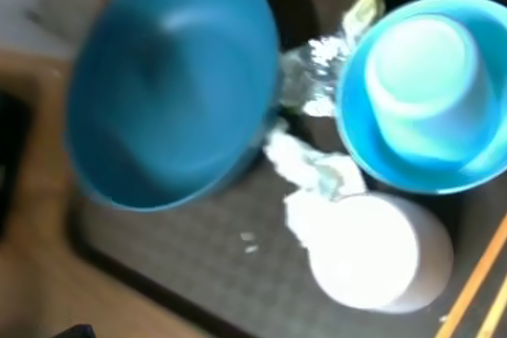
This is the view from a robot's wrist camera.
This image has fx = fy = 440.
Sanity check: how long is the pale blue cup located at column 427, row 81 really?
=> 3.4 inches
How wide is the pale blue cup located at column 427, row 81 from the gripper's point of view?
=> 2.3 inches
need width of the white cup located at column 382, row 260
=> 2.2 inches
